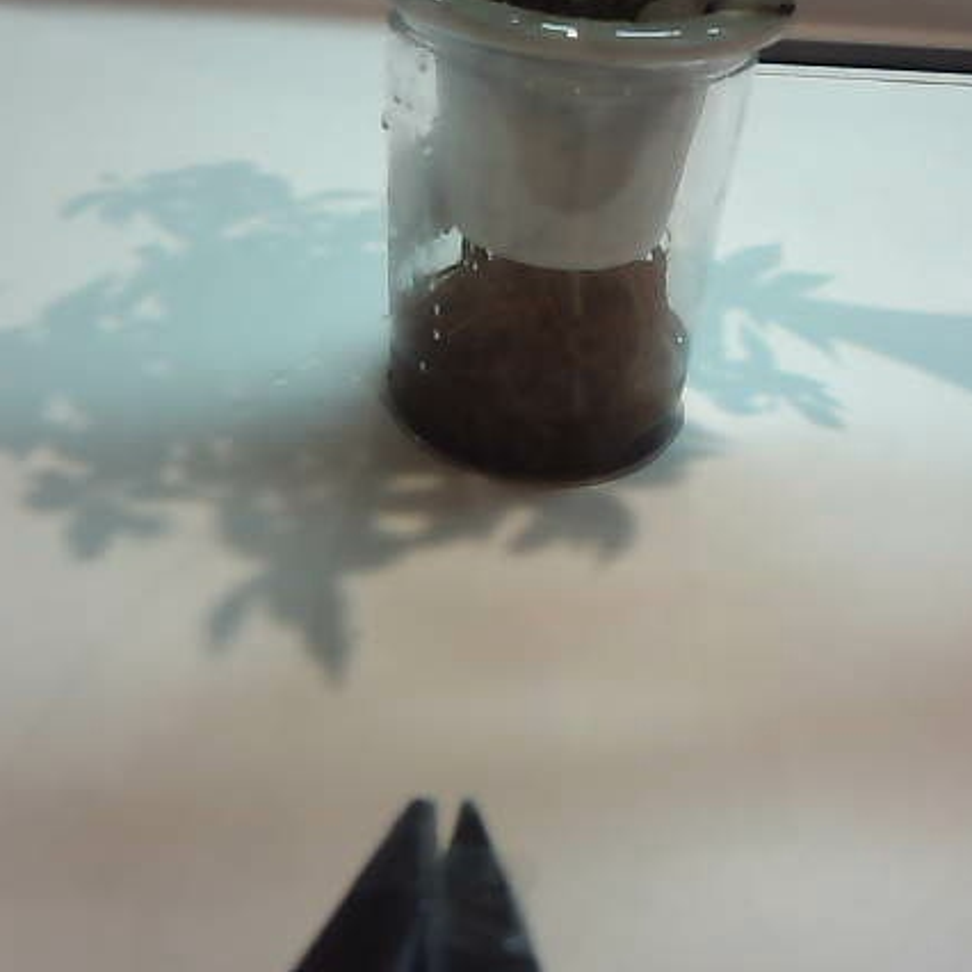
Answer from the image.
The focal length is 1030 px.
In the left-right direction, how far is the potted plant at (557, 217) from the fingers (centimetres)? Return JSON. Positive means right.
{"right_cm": 1.1}

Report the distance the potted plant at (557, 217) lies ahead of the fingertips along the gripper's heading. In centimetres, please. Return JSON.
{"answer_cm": 20.5}

